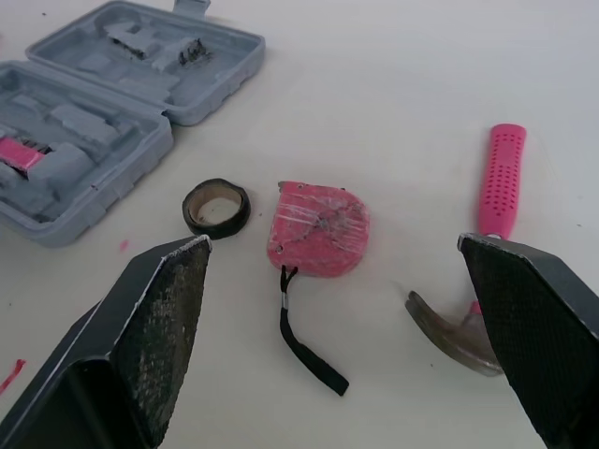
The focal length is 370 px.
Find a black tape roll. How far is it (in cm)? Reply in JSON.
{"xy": [212, 189], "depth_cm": 24.3}
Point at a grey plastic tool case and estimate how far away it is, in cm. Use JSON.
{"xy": [94, 94], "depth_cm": 29.2}
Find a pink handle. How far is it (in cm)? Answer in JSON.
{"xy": [498, 208], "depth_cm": 21.8}
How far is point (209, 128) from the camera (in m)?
0.30
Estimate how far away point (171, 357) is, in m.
0.07
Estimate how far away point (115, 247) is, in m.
0.23
